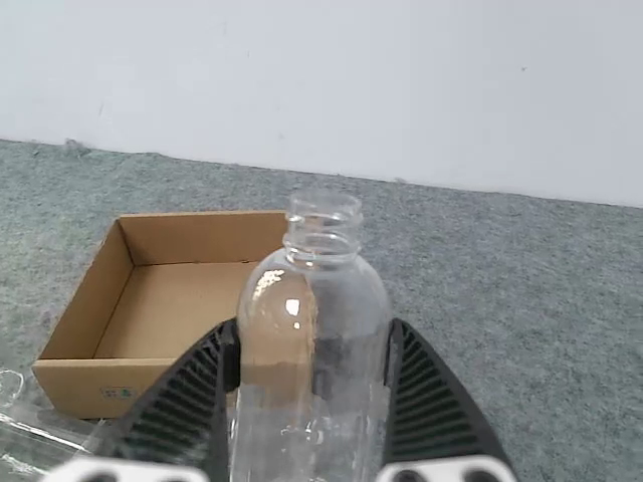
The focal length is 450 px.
Q: Could you figure out which of the spot at pixel (548,178) and the spot at pixel (11,381) is farther away?
A: Probably the spot at pixel (548,178).
Q: How far off is the spot at pixel (16,60) from the spot at pixel (11,381)?
A: 45.7cm
Q: What is the true 3D distance from the spot at pixel (350,159) to the spot at pixel (11,61)?
A: roughly 45.4cm
Q: How far off is the spot at pixel (16,60) from whoever took this picture?
A: It's roughly 57.7cm from the lens.
Q: distance camera the spot at pixel (286,87)
A: Estimated at 53.0cm.
Q: The spot at pixel (11,61) — depth?
A: Its depth is about 58.0cm.
Q: Where along the depth axis is the spot at pixel (350,159), counting from the camera?
A: The spot at pixel (350,159) sits about 57.2cm away.
